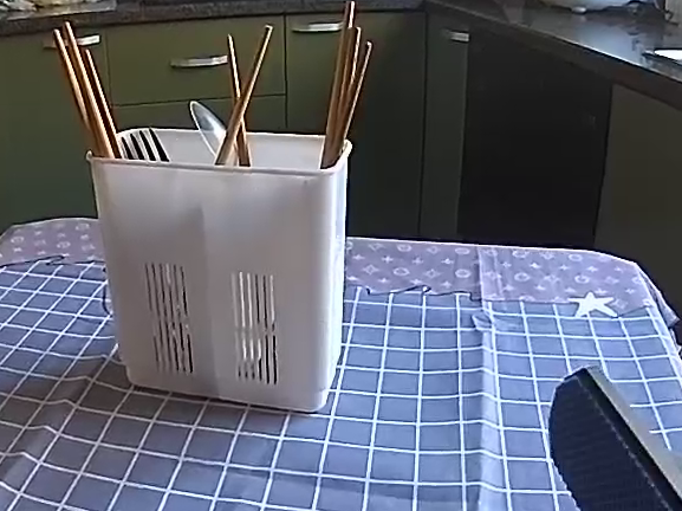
Would the white slotted utensil holder at (226, 273) appear on the right or left if this photo were shown unmirrored?
left
If the white slotted utensil holder at (226, 273) were pushed to the left in the image, would it end up nearer the photo's centre?
no
